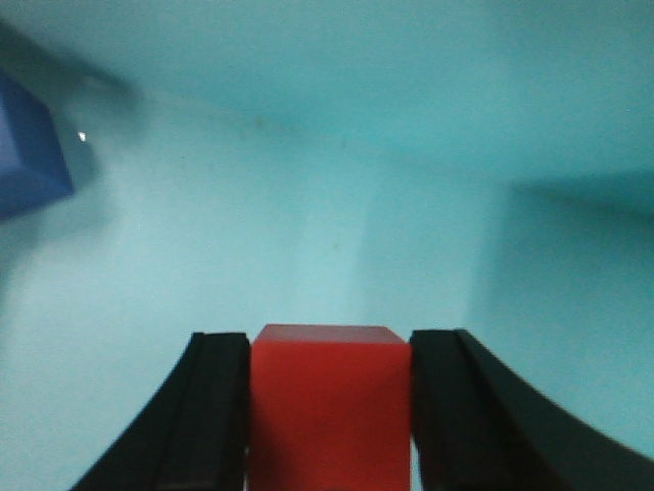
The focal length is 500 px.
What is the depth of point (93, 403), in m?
0.186
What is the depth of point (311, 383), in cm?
9.6
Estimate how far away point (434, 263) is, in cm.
20.1
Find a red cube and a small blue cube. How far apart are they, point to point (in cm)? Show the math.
Red cube: pixel (330, 427), depth ≈ 9.6 cm
Small blue cube: pixel (35, 178), depth ≈ 16.9 cm
Gap across the image ≈ 11.1 cm
Depth gap = 16.9 − 9.6 = 7.3 cm
Straight-line distance = √(gap across the image² + depth gap²) = √(11.1² + 7.3²) = 13.3 cm
